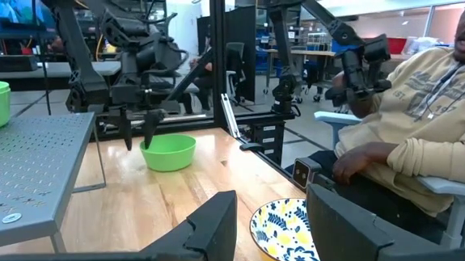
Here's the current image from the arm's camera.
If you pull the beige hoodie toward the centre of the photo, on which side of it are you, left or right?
left
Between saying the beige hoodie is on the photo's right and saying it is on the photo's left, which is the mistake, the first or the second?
the second
